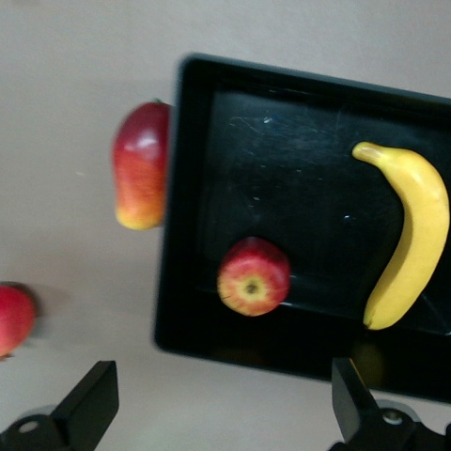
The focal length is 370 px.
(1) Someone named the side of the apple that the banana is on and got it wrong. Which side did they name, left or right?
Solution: left
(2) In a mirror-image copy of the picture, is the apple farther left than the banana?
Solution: no
